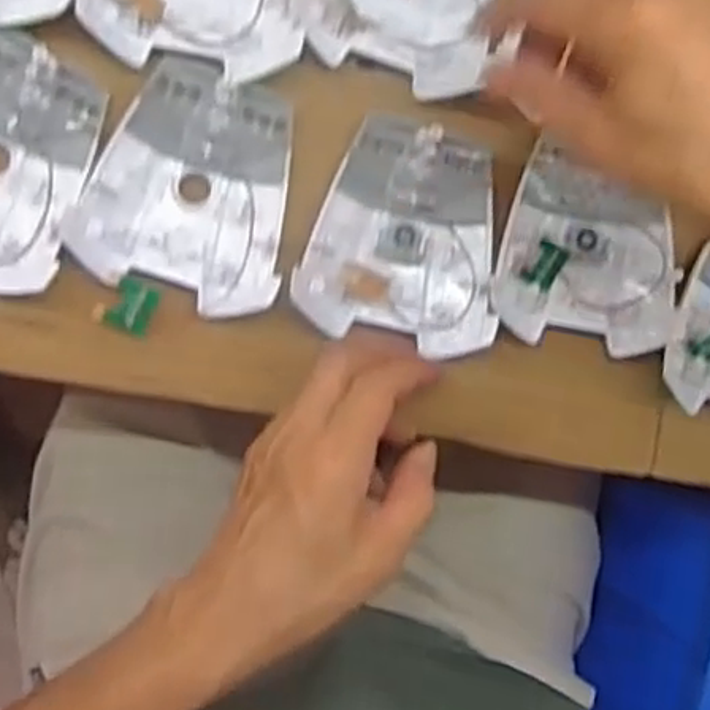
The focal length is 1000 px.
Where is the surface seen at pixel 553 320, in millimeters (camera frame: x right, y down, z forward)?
(103, -18, 519)

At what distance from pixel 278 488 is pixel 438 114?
0.206 metres

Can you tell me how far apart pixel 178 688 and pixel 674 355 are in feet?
0.965

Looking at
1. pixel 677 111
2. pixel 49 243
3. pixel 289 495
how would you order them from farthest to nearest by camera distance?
pixel 49 243 > pixel 289 495 > pixel 677 111

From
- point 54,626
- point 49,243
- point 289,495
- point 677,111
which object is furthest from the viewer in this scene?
point 54,626

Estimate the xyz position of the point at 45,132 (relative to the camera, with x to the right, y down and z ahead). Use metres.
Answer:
(-0.146, -0.105, 0.472)

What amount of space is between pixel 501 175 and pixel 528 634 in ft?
1.082

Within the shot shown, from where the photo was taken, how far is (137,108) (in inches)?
18.75

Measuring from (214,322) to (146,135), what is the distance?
9.5 centimetres

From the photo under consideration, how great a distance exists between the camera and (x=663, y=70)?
34.2 centimetres

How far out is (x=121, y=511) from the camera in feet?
2.136

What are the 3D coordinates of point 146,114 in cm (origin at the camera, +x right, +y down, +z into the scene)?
(-9.9, -11.5, 47.9)

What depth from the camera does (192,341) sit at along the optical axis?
487mm

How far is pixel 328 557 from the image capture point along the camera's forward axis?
16.10 inches

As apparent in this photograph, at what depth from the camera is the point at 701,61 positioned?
0.341m

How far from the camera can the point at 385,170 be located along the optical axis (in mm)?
504

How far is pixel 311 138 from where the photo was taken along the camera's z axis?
0.490 meters

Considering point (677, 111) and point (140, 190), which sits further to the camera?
point (140, 190)

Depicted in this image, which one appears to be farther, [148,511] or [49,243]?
[148,511]

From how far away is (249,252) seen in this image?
19.19 inches

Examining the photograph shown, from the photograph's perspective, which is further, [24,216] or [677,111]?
[24,216]

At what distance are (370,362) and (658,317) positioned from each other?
16.4 cm

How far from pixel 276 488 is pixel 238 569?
1.43 inches
